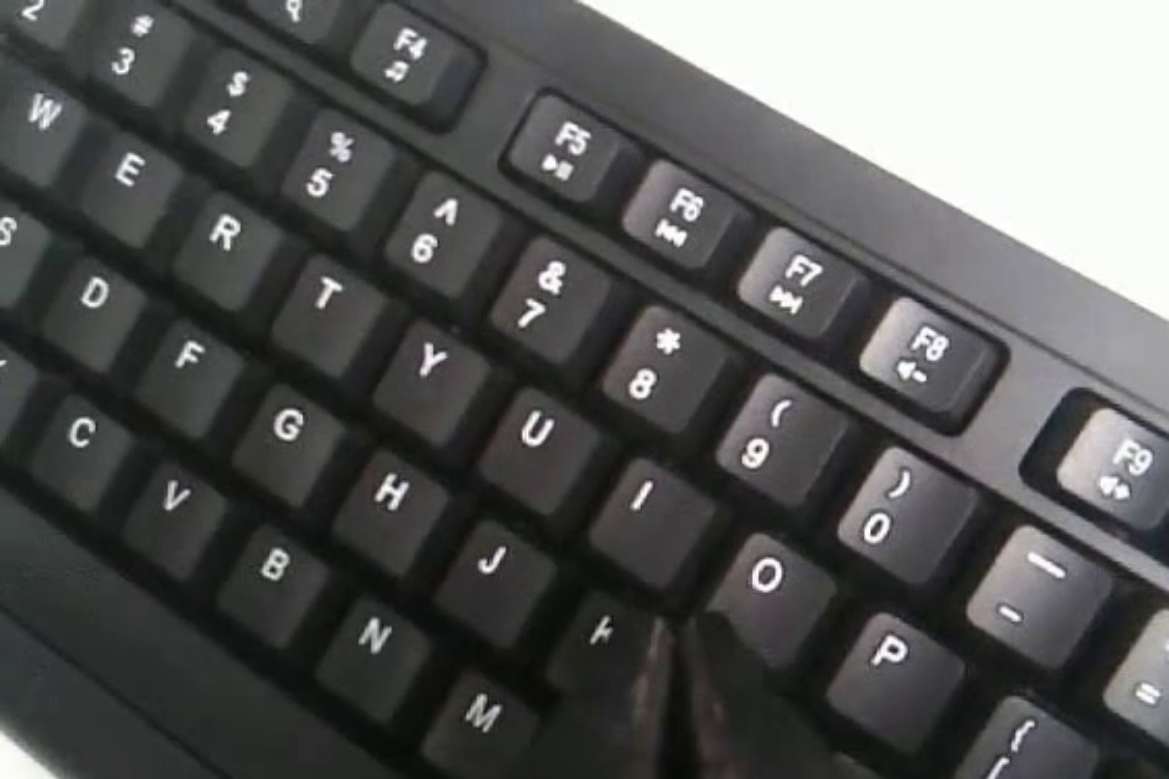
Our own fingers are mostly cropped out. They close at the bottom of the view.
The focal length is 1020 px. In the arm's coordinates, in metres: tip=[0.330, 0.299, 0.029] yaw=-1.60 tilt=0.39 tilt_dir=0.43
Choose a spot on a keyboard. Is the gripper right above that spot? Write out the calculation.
Keyboard: at (436, 357)
Where the gripper would land: (695, 703)
Gap right in the image ≈ -0.039 m
Gap up in the image ≈ 0.047 m
Image right, in the arm's axes = (cos(yaw), sin(yaw)) = (cos(-1.60), sin(-1.60)) = (-0.029, -1.000)
Image up, in the arm's axes = (-sin(yaw), cos(yaw)) = (1.000, -0.029)
Move = gap right * image right + gap up * image up = -0.039 * (-0.029, -1.000) + 0.047 * (1.000, -0.029) = (0.048, 0.038) m
Goal = tip + move = (0.330, 0.299) + (0.048, 0.038) = (0.378, 0.337) m
Distance to move = sqrt(0.048^2 + 0.038^2) = 0.061 m
Lined up (within 0.02 m)? 0.061 >= 0.02, so no
